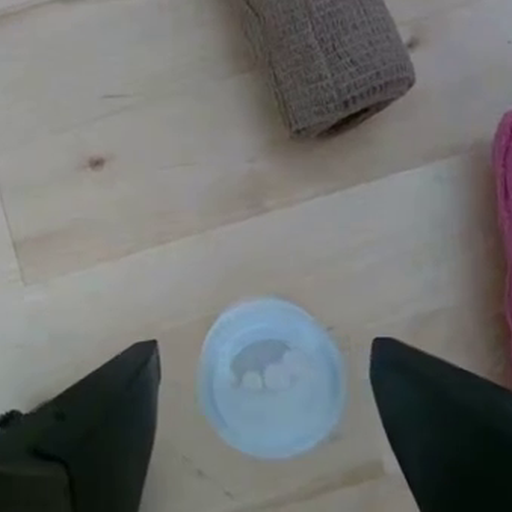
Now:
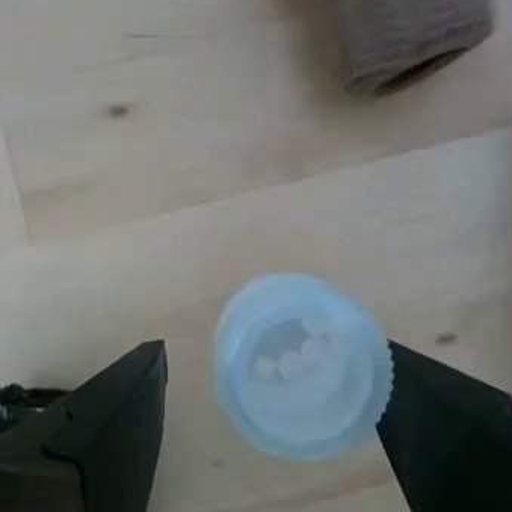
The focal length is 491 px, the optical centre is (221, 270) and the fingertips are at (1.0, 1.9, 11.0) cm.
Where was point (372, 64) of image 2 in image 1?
[307, 119]
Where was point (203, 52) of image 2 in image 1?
[168, 107]
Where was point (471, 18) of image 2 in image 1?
[390, 77]
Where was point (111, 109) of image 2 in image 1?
[89, 162]
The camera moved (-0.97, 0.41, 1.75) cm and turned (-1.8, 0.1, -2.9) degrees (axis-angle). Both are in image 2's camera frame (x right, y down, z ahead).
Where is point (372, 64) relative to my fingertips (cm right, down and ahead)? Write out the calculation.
In image 1: (307, 119)
Lens distortion: small
With the camera's turn undone = (307, 119) rotated by (1.8, -0.1, 2.9) degrees = (315, 107)
Parallax in x = 315 - 372 = -57 px
Pixels from centre = 315 - 221 = 94 px
Depth = (focal length · move right - pixels from centre · move ahead) / parallax = (491 · (-0.97) - 94 · 1.75) / (-57) = (-476.27 - 164.5) / (-57) = -640.77 / (-57) = 11.2 cm
Right of the camera = (x - centre x) · depth / focal length = (372 - 221) · 11.2 / 491 = 3.4 cm
Down from the camera = (y - centre y) · depth / focal length = (64 - 270) · 11.2 / 491 = -4.7 cm
Offset = (right, down, depth) - fingertips = (3.4, -4.7, 11.2) - (1.0, 1.9, 11.0) = (2.4, -6.6, 0.2) cm
Between the fingers? no
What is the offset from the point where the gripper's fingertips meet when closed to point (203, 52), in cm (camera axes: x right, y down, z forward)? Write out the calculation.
In image 1: (168, 107)
Lens distortion: small
With the camera's turn undone = (168, 107) rotated by (1.8, -0.1, 2.9) degrees = (175, 87)
Parallax in y = 87 - 52 = 35 px
Pixels from centre = 87 - 270 = -183 px
Depth = (focal length · move down - pixels from centre · move ahead) / parallax = (491 · 0.41 - (-183) · 1.75) / 35 = (201.31 - (-320.25)) / 35 = 521.56 / 35 = 14.9 cm
Right of the camera = (x - centre x) · depth / focal length = (203 - 221) · 14.9 / 491 = -0.5 cm
Down from the camera = (y - centre y) · depth / focal length = (52 - 270) · 14.9 / 491 = -6.6 cm
Offset = (right, down, depth) - fingertips = (-0.5, -6.6, 14.9) - (1.0, 1.9, 11.0) = (-1.5, -8.5, 3.9) cm
Between the fingers? no
